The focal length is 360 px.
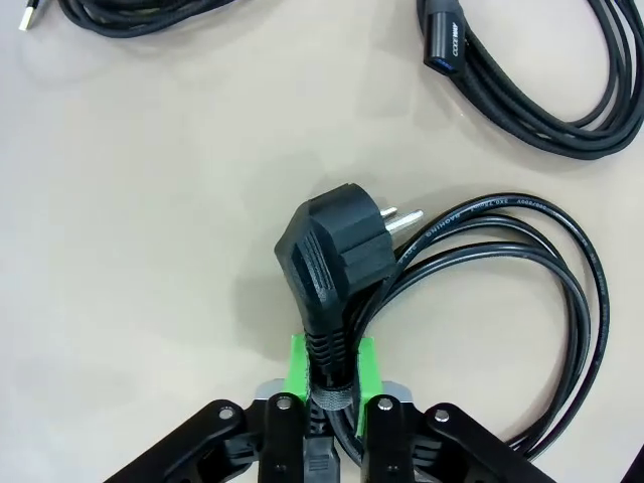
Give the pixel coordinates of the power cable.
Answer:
(338, 257)

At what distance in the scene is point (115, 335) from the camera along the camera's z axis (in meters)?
0.158

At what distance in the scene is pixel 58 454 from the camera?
175mm

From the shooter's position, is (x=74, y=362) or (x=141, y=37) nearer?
(x=141, y=37)

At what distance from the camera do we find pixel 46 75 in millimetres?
130

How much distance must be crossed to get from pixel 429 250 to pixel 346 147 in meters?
0.056

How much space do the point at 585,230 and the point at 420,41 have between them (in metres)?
0.127

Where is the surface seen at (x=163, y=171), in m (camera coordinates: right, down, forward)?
(-0.068, -0.033, 0.144)

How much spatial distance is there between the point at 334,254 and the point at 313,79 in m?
0.075

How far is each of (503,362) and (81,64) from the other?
0.853ft

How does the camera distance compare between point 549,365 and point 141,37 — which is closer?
point 141,37

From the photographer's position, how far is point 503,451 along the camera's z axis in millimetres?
74

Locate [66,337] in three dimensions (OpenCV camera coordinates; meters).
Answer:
(-0.137, 0.047, 0.157)

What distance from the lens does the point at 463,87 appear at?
135mm

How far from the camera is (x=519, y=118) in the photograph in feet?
0.439

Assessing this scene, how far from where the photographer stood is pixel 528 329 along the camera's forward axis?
166 mm

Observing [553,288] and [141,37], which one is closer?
[141,37]

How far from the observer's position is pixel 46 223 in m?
0.145
